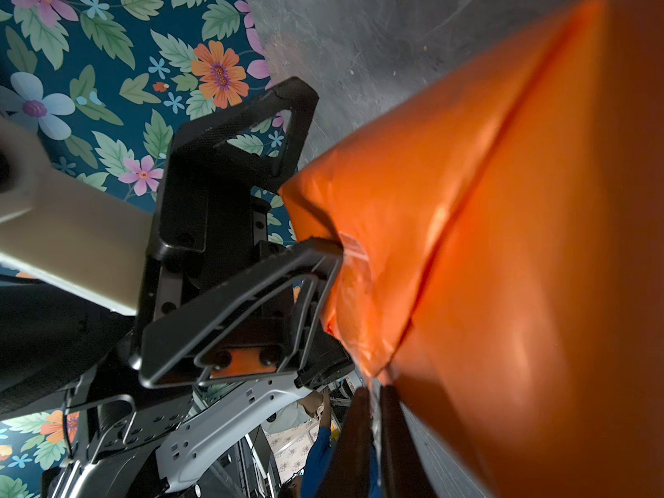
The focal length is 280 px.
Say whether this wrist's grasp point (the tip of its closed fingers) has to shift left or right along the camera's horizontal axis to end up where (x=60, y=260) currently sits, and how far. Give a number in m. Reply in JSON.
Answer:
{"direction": "left", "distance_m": 0.119}

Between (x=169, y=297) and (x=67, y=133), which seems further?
(x=67, y=133)

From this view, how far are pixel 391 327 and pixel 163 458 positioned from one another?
442 millimetres

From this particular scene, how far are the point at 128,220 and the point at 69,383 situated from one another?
0.103m

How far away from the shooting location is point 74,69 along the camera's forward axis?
49.5cm

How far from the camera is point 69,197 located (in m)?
0.136

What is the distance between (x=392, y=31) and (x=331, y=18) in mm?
98

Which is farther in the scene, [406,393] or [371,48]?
[371,48]

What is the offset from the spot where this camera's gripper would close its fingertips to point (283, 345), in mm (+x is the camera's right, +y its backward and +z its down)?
(-35, -39, -7)

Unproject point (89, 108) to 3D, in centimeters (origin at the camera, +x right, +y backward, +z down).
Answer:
(-39.1, -51.8, -21.7)

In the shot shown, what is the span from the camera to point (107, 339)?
0.182m

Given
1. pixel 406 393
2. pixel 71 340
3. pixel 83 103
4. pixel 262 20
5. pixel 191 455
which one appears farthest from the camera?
pixel 83 103

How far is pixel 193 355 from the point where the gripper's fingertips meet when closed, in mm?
64

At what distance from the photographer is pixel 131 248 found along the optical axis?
0.497 ft

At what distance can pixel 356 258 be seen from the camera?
8.6 centimetres

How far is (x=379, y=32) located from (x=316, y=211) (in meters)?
0.195

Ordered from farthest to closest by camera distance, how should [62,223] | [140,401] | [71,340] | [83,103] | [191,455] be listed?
[83,103] → [191,455] → [140,401] → [71,340] → [62,223]

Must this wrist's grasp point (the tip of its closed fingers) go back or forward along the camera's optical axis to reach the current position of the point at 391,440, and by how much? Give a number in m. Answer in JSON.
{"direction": "back", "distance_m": 0.020}

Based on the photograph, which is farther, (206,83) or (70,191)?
(206,83)

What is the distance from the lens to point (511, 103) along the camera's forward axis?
0.040m

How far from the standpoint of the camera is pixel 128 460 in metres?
0.256

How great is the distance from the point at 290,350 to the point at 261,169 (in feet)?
0.347

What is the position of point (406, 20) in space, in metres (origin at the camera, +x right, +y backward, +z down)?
(0.053, -0.187, -0.152)

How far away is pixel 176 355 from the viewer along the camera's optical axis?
103 mm

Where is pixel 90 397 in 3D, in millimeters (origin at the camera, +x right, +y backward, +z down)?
(-151, -206, 88)

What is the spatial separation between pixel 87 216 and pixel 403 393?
0.150m

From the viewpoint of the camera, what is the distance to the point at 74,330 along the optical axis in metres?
0.173
